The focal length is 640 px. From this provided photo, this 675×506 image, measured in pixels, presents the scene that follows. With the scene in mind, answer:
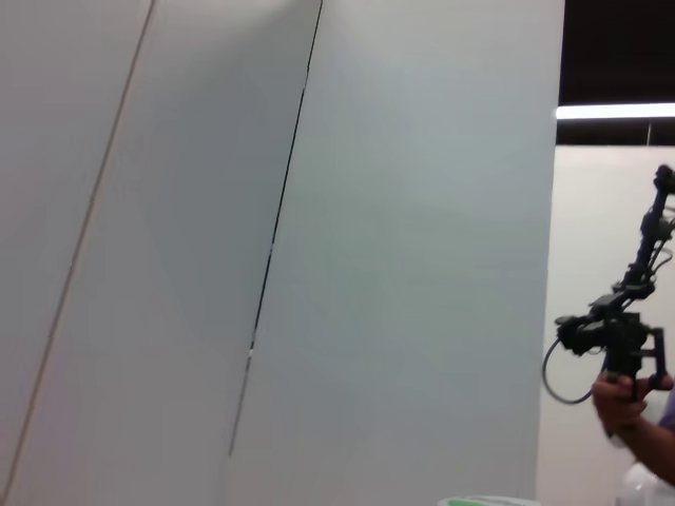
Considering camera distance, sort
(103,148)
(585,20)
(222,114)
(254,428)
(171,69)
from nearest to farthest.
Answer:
(103,148) < (171,69) < (222,114) < (254,428) < (585,20)

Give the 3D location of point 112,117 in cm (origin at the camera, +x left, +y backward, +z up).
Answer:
(19.8, -58.7, 12.5)

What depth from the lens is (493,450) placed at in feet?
2.671

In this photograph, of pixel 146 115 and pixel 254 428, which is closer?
pixel 146 115

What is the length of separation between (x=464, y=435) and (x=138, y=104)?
1.824 feet

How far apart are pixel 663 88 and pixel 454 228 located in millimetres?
2891

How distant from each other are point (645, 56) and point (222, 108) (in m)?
3.138

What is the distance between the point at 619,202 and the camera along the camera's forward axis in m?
2.617

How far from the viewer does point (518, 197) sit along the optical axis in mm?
918

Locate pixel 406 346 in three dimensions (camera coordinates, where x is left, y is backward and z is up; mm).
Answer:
(-104, -874, -124)

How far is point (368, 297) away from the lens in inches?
35.67

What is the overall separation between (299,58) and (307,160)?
0.529 feet

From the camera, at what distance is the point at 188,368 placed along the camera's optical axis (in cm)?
76.3

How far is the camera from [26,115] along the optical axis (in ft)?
1.603

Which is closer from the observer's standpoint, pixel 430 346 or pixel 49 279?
pixel 49 279

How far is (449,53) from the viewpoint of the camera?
3.328ft

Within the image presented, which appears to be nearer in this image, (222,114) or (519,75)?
(222,114)

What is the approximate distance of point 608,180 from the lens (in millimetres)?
2645

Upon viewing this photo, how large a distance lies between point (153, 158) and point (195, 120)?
94 millimetres

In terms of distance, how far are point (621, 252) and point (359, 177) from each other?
1.935 metres

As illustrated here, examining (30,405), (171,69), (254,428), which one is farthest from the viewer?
(254,428)

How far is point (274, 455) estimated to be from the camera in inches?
33.79

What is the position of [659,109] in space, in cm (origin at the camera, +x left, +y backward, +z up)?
(-166.9, -328.8, 74.3)
